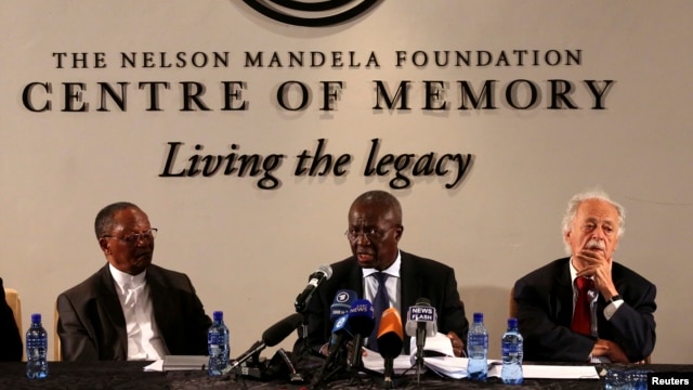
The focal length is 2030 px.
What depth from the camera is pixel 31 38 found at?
10687 millimetres

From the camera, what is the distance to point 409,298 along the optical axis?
8.95 m

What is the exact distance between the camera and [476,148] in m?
10.5

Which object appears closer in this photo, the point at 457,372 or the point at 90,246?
the point at 457,372

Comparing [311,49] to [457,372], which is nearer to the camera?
[457,372]

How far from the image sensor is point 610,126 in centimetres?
1043

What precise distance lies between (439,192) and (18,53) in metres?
2.32

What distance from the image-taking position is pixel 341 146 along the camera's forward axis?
10.6 m

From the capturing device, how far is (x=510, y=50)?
10.4 metres

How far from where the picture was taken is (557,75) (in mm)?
10445

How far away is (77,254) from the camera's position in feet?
35.4

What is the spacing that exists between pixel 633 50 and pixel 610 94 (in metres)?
0.26

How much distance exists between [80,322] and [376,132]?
239 cm

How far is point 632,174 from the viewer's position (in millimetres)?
10453

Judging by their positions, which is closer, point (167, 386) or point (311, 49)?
point (167, 386)

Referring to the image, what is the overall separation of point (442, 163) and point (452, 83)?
16.2 inches

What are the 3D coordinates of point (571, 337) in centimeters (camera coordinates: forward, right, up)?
(859, 95, -60)

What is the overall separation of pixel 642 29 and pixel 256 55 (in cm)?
200

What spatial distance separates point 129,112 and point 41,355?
136 inches

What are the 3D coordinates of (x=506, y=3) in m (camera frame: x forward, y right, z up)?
(10.42, 0.82, 0.98)

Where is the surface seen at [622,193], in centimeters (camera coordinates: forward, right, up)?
(1047, 142, 1)
